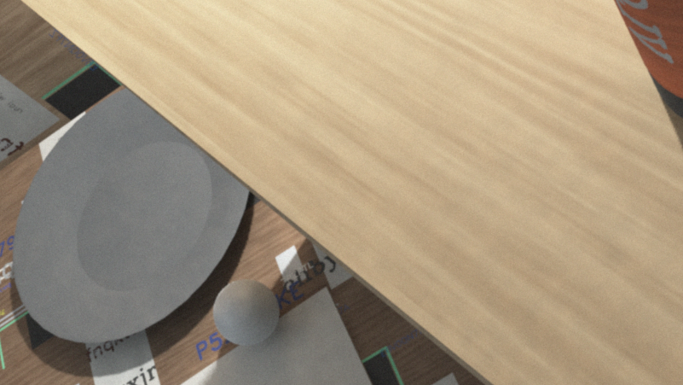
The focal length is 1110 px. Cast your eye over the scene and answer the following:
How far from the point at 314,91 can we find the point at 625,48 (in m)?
0.11

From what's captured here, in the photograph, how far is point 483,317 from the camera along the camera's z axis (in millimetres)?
316

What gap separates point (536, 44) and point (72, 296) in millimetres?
552

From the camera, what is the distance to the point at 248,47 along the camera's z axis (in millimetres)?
410

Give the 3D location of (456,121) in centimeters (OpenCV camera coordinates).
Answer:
(3.6, -2.2, 35.1)

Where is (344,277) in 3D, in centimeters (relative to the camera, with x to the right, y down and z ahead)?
(0.2, 5.6, 72.7)

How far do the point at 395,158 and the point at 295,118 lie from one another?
4.6cm

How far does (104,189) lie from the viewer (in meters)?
0.86

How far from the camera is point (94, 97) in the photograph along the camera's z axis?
1.01 m

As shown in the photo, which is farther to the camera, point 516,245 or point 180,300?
point 180,300

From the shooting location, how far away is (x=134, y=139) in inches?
34.25

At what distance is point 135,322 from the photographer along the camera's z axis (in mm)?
768

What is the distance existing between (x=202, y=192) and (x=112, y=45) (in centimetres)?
37.1

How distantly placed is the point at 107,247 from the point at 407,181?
527 millimetres

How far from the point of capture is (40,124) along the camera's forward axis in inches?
40.05

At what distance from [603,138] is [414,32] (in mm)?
82

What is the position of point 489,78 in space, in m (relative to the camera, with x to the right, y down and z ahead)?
(0.047, -0.036, 0.352)

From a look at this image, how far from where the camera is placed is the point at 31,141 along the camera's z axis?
102.9cm

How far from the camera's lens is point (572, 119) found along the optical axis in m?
0.33
